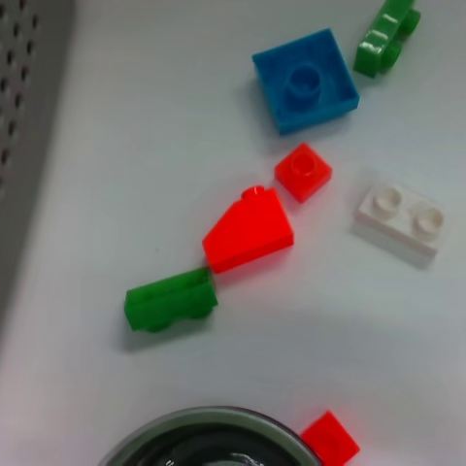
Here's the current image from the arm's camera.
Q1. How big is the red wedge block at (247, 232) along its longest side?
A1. 1.2 in.

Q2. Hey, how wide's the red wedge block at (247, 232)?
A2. 0.9 in.

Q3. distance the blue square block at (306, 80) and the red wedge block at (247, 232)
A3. 2.6 in.

